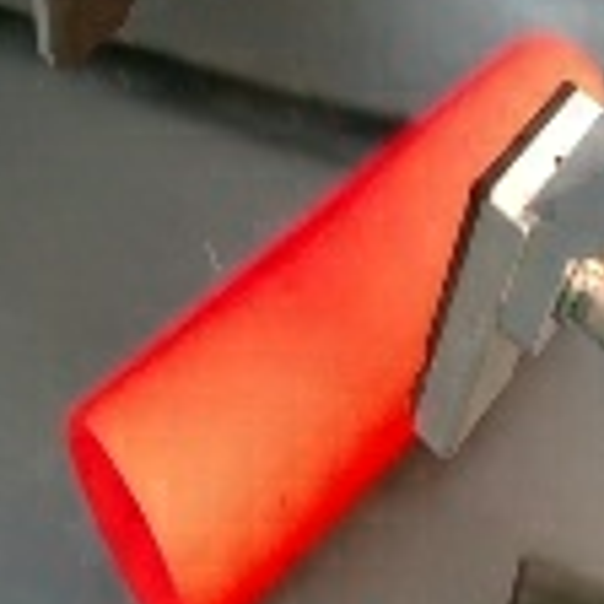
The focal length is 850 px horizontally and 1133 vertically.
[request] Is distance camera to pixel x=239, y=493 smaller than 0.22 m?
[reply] Yes
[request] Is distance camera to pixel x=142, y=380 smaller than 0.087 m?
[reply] No
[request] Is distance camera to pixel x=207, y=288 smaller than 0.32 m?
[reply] Yes
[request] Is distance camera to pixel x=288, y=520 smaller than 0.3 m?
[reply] Yes
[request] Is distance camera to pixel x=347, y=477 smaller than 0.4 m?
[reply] Yes
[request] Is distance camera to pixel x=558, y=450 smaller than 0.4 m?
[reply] Yes
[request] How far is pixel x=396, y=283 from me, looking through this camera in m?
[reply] 0.197 m
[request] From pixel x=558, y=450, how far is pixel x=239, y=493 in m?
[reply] 0.101 m
